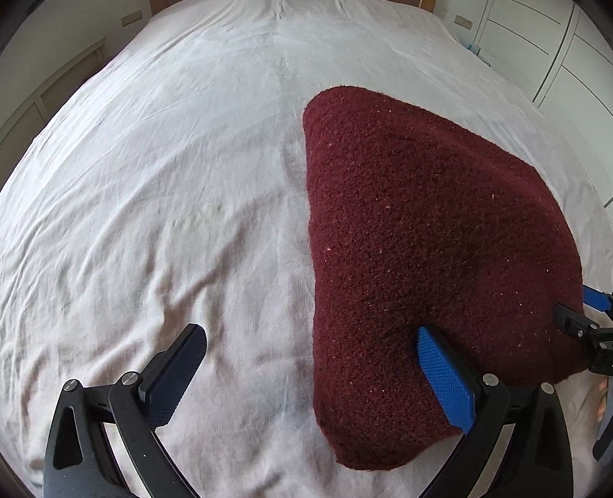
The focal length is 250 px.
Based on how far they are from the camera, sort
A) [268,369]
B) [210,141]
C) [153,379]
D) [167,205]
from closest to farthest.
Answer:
[153,379] < [268,369] < [167,205] < [210,141]

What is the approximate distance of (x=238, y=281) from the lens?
16.5 cm

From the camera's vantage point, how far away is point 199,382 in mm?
132

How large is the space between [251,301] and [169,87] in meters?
0.399

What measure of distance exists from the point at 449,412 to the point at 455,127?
0.613ft

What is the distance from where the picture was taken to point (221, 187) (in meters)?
0.200

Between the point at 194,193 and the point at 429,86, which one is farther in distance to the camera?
the point at 429,86

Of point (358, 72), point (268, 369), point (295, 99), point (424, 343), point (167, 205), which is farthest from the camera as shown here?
point (358, 72)

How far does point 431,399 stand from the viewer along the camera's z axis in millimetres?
95

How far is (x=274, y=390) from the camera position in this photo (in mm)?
133

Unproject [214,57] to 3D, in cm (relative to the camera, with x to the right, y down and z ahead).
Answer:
(-19.6, -41.3, 38.4)

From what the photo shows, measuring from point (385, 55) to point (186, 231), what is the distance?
23.85 inches

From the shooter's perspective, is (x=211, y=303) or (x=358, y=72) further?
(x=358, y=72)

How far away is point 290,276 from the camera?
168 millimetres

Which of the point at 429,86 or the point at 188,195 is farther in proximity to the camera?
the point at 429,86

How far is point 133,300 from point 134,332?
0.024 metres

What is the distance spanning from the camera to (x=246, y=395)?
13.1cm

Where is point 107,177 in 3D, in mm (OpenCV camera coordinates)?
(-225, -82, 205)

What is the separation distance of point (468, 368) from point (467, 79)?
2.479 feet

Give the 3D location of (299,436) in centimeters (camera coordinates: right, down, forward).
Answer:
(-0.4, 11.5, 12.0)

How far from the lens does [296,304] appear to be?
0.160 meters

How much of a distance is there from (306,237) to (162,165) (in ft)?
0.554

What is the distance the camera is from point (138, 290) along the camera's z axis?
0.508ft
